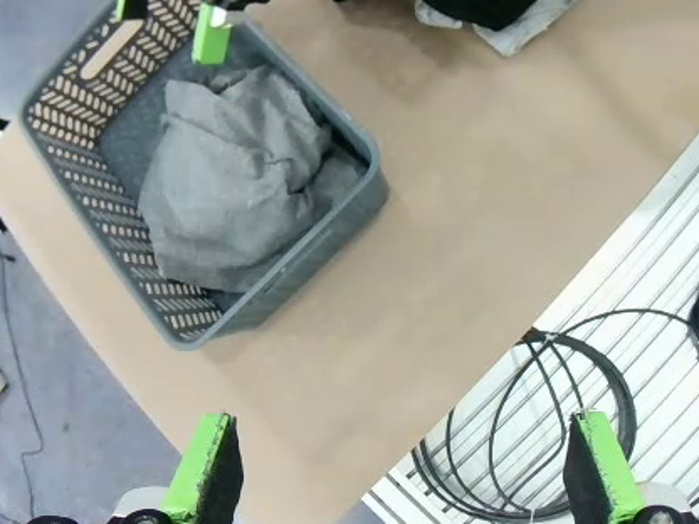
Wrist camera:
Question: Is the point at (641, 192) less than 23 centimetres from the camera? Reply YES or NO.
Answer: NO

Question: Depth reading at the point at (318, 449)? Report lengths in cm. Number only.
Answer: 55.8

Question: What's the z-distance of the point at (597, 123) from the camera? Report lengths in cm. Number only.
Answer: 52.2

